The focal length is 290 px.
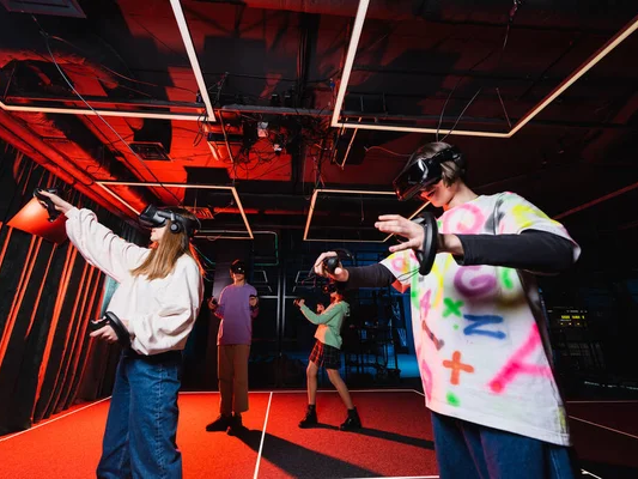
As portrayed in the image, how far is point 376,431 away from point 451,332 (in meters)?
2.97

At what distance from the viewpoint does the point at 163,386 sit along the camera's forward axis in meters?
1.37

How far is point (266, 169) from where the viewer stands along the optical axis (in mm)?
4946

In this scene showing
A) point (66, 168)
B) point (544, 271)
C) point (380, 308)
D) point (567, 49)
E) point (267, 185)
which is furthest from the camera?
point (380, 308)

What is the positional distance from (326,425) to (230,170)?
4.04 m

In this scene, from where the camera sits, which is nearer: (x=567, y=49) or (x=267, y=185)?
(x=567, y=49)

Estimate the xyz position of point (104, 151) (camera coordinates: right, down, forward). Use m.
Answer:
(-2.99, -1.22, 3.84)

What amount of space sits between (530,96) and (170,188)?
5.56 m

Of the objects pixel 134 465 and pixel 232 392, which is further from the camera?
pixel 232 392

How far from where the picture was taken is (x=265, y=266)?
7.56 m

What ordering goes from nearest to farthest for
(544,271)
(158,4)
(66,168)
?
(544,271) → (158,4) → (66,168)

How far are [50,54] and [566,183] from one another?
24.2 ft

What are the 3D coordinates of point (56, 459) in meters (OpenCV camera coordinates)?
(-2.25, 1.88, 2.34)

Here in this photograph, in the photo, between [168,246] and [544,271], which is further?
[168,246]

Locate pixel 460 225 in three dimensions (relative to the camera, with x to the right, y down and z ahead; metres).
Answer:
(0.44, -0.04, 0.91)

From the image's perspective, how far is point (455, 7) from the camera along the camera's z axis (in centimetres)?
209

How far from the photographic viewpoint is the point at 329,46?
2.85 metres

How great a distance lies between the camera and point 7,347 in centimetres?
304

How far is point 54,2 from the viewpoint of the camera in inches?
76.7

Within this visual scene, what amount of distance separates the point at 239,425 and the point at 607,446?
12.1 feet

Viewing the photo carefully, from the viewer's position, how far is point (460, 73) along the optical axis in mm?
3158

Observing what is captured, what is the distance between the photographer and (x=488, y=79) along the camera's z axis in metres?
3.27

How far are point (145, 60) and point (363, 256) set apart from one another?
909 cm
